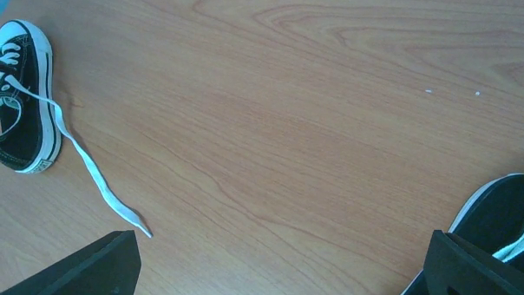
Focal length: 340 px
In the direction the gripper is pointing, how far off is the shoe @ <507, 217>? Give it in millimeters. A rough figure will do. 92 millimeters
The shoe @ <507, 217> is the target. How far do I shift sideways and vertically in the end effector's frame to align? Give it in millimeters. right 137 millimeters, down 65 millimeters
